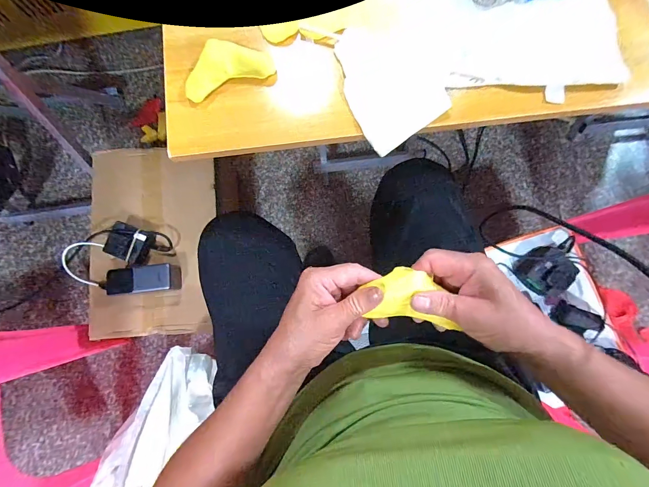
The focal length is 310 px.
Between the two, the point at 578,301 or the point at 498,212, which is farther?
the point at 498,212

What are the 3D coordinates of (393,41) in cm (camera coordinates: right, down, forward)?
(8.5, -24.8, 38.2)

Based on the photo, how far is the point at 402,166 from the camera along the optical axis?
0.849m

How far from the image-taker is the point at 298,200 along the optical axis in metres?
0.872

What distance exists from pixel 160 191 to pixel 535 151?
38.32 inches

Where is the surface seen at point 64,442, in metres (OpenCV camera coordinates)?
(-0.667, 0.510, 0.797)

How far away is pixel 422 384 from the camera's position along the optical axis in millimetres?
303

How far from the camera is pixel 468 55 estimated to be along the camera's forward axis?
368 millimetres

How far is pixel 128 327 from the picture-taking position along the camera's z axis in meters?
0.635

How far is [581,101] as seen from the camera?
363 mm

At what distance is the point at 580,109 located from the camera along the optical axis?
0.358 metres

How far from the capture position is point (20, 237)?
2.890 feet

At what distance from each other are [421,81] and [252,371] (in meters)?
0.365

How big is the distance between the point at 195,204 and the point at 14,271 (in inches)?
23.58

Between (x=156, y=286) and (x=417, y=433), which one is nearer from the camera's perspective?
(x=417, y=433)

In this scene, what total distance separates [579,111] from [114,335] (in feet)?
2.757

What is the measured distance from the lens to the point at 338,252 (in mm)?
860

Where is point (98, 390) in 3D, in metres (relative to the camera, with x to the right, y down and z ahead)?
(-0.593, 0.386, 0.813)

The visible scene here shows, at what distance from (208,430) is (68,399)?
817 millimetres

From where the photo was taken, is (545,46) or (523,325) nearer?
(523,325)

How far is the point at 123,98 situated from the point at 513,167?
3.797 feet

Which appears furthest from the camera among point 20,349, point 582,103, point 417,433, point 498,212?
point 498,212

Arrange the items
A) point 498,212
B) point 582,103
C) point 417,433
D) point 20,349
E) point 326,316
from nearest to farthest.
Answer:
point 417,433 → point 326,316 → point 582,103 → point 20,349 → point 498,212
